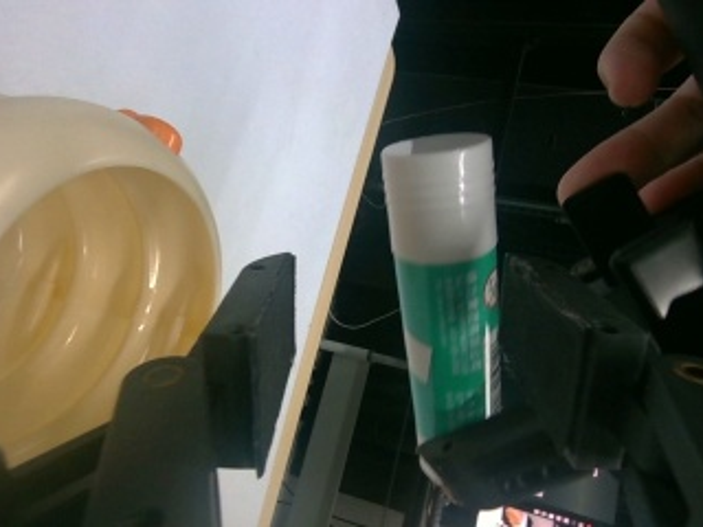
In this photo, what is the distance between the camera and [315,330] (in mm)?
571

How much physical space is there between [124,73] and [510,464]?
0.23 metres

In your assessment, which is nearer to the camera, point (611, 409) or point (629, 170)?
point (611, 409)

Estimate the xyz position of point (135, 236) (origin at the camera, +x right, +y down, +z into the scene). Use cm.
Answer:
(-7.1, -0.9, 15.8)

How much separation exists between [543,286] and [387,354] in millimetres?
1694

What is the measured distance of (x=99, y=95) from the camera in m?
0.22

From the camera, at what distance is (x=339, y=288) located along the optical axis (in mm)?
1911

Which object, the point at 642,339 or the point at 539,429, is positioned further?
the point at 539,429

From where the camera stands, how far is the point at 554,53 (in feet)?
4.56

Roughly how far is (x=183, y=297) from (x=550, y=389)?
120 millimetres

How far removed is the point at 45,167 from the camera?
0.314ft

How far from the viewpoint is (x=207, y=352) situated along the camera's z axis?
7.4 centimetres

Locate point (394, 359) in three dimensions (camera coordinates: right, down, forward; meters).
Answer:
(0.156, 0.346, 1.733)

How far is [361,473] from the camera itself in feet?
6.11

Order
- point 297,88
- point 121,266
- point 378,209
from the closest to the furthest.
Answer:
point 121,266, point 297,88, point 378,209

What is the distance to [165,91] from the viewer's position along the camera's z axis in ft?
0.83

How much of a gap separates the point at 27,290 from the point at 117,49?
0.384ft

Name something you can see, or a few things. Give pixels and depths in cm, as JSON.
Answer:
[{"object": "glue stick", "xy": [444, 297], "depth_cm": 12.8}, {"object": "container", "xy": [31, 273], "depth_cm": 18.9}]
